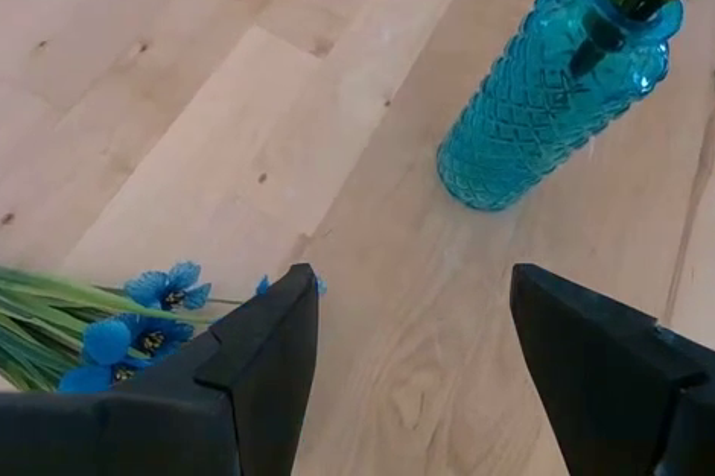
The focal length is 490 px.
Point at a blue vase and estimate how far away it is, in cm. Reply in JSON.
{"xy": [581, 64], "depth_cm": 17.2}
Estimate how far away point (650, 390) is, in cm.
6.1
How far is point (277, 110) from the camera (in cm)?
27.2
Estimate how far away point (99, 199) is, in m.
0.237
